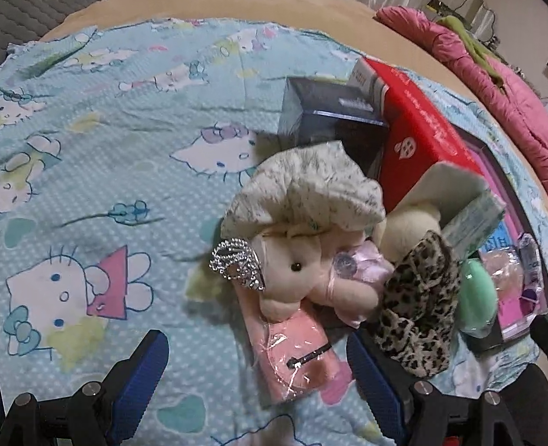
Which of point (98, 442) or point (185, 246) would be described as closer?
point (98, 442)

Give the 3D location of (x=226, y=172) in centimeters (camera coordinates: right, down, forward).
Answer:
(-3.8, -4.2, 21.3)

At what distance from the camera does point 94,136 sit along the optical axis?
20.3cm

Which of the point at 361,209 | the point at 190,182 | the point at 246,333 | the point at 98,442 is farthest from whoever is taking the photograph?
the point at 190,182

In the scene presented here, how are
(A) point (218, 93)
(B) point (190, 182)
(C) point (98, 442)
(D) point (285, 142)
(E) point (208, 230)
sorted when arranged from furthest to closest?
(A) point (218, 93)
(D) point (285, 142)
(B) point (190, 182)
(E) point (208, 230)
(C) point (98, 442)

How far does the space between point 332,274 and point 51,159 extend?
256 mm

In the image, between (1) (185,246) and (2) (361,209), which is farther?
(1) (185,246)

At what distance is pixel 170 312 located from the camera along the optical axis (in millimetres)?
140

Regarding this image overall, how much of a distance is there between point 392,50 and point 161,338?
0.825 m

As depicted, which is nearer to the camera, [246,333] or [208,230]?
[246,333]

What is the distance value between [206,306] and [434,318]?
147 millimetres

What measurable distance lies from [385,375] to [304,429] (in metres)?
0.085

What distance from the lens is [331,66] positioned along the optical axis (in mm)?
391

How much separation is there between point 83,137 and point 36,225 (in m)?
0.101

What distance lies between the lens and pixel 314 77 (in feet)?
1.152

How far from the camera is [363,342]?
98 millimetres

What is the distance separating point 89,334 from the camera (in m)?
0.122

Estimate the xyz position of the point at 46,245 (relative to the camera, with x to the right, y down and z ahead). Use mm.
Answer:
(-161, 9, 139)

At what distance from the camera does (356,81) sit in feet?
0.816

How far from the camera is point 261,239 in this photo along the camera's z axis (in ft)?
0.447

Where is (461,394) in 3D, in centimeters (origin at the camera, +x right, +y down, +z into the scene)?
(16.1, 13.3, 14.7)

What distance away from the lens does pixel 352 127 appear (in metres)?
0.193

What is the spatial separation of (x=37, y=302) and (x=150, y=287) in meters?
0.087
